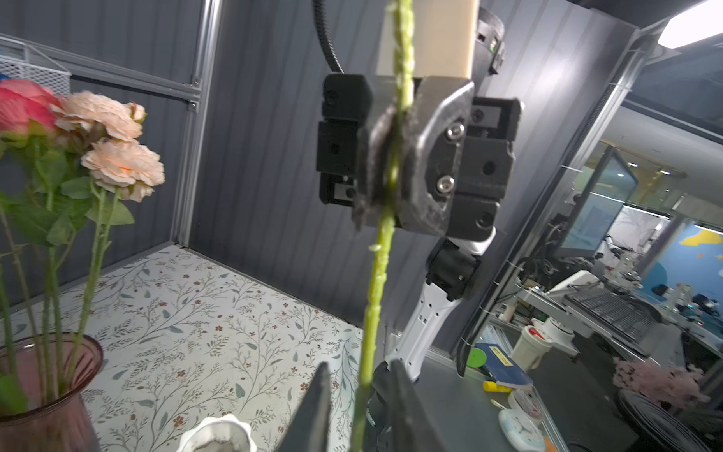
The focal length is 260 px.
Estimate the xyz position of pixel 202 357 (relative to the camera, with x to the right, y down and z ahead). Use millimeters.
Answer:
(-344, 267, 564)

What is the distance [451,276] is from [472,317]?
45.7 centimetres

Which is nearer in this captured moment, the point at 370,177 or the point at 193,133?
the point at 370,177

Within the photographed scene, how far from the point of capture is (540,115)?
65.7 centimetres

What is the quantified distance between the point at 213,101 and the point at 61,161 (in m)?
0.557

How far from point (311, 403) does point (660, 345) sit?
76.0 centimetres

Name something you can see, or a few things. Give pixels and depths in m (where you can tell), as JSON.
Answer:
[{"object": "white ribbed vase", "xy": [217, 437], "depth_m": 0.267}, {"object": "stem", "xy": [379, 273]}, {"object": "dark glass vase", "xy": [37, 396]}]

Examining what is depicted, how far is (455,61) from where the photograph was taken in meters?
0.125

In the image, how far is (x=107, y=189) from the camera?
0.319 m

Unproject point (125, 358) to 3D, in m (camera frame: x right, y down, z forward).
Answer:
(-0.462, 0.243, 0.508)

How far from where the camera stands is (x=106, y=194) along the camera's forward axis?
1.064 feet

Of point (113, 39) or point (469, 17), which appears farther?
point (113, 39)

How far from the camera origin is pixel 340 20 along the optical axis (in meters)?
0.663

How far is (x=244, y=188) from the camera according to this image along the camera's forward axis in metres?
0.832

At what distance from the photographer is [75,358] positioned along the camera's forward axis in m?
0.292

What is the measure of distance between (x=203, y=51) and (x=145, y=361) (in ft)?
2.393

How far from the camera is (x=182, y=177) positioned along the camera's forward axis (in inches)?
32.67
